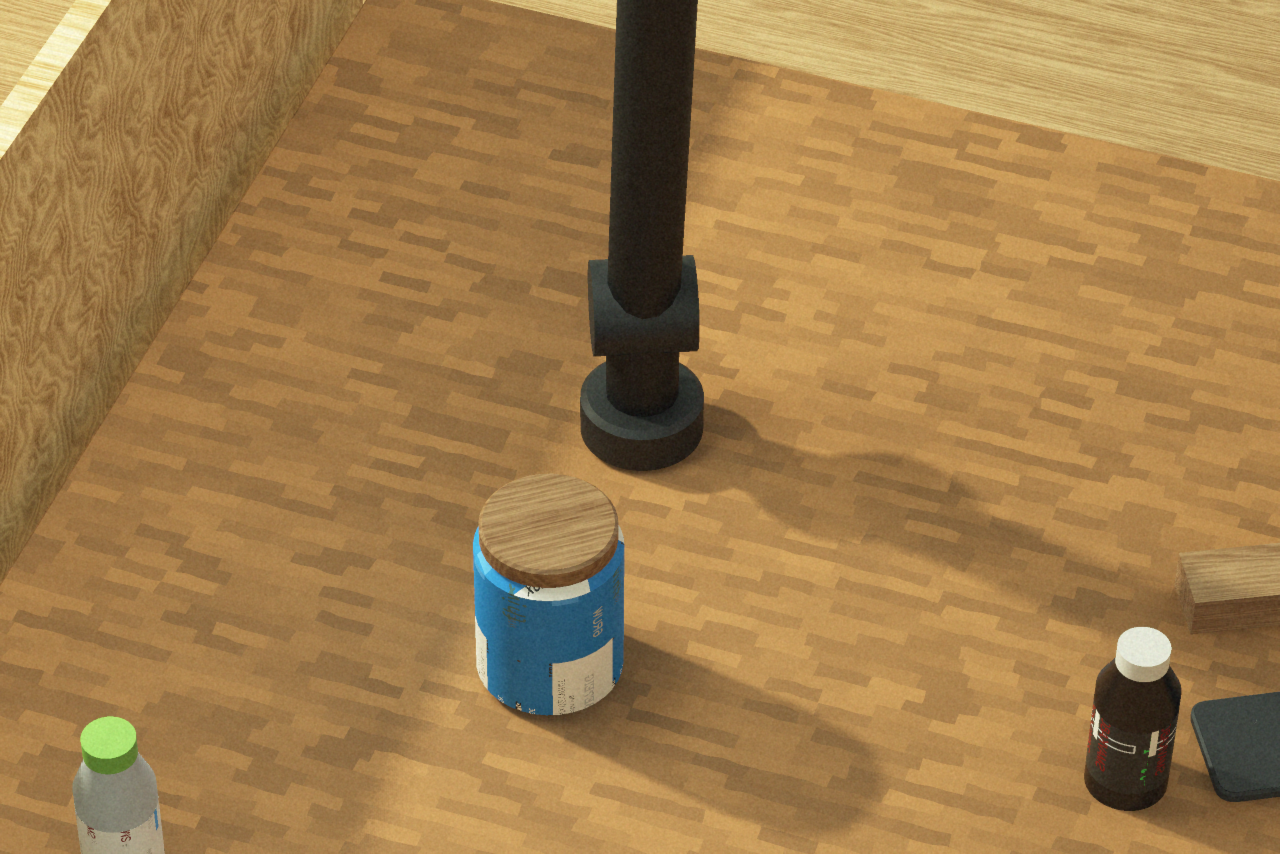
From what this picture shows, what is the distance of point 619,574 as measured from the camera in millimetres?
2369

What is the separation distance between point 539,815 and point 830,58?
6.063 feet

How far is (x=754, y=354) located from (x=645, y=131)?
1.118 feet

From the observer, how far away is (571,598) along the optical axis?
234.5 centimetres

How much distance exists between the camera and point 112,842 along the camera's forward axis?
226.1 centimetres

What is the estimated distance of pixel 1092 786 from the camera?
237.6 centimetres

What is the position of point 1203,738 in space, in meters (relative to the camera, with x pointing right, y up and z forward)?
(0.327, -0.181, 2.401)

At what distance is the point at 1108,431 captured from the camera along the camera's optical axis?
2.591 m

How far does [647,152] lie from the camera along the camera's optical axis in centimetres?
234.2

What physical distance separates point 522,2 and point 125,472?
1.676 meters

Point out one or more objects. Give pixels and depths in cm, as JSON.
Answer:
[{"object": "jar", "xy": [549, 594], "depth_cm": 234.3}]

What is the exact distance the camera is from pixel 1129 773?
2.349m

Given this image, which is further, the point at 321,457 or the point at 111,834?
the point at 321,457

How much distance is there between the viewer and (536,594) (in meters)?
2.343

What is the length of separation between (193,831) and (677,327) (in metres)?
0.422

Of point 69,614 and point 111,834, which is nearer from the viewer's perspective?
point 111,834

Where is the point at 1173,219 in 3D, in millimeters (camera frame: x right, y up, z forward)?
(352, 137, 2732)

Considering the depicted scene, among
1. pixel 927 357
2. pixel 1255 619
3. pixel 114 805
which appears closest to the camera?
pixel 114 805
